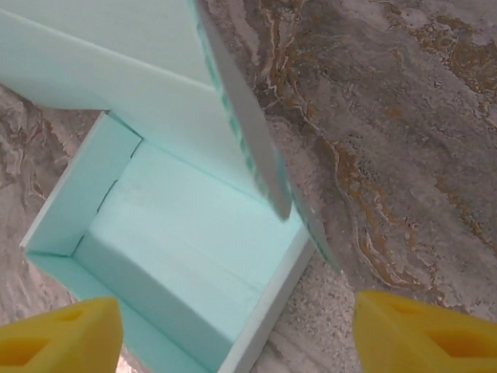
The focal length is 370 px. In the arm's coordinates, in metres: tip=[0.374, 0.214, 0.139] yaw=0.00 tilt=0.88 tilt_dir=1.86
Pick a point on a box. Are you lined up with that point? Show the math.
Box: pixel (175, 214)
Going straight down, the gripper lands at: (310, 315)
Error right in the image ~ -0.082 m
Error up in the image ~ 0.063 m
Image right, in the arm's axes = (cos(yaw), sin(yaw)) = (cos(0.00), sin(0.00)) = (1.000, 0.000)
Image up, in the arm's axes = (-sin(yaw), cos(yaw)) = (0.000, 1.000)
Move = error right * image right + error up * image up = -0.082 * (1.000, 0.000) + 0.063 * (0.000, 1.000) = (-0.082, 0.063) m
Goal = tip + move = (0.374, 0.214) + (-0.082, 0.063) = (0.292, 0.277) m
Distance to move = sqrt((-0.082)**2 + 0.063**2) = 0.103 m
Lined up (within 0.02 m)? 0.103 >= 0.02, so no
